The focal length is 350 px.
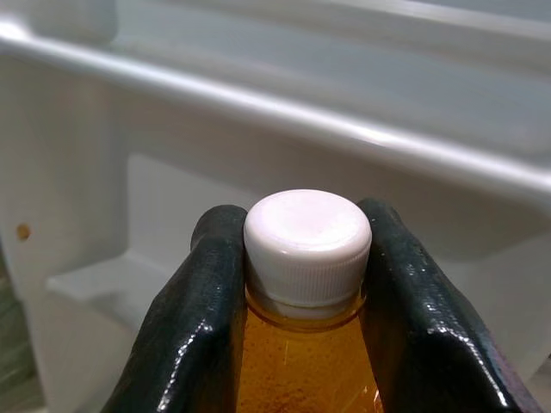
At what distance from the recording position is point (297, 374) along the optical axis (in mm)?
83

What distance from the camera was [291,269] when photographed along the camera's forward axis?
69mm

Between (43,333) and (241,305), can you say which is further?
(43,333)

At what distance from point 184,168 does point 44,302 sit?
0.190 m

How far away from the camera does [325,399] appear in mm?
88

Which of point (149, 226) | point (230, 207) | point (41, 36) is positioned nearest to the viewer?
point (230, 207)

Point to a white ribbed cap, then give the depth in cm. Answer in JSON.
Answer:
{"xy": [307, 233], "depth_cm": 7.3}

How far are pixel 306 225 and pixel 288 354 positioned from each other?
3.0 cm

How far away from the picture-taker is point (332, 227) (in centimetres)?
7.6

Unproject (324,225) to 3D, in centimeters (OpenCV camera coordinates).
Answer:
(1.0, 0.5, 7.6)

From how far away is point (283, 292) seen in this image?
0.071m

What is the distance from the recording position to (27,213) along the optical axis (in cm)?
28.2

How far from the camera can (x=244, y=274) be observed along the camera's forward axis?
0.077 meters

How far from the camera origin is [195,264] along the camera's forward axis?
67 millimetres

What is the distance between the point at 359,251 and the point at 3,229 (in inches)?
12.09

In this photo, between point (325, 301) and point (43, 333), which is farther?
point (43, 333)

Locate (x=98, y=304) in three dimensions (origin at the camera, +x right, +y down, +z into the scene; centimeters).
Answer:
(-15.5, 8.9, 30.2)

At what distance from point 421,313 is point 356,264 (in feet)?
0.055
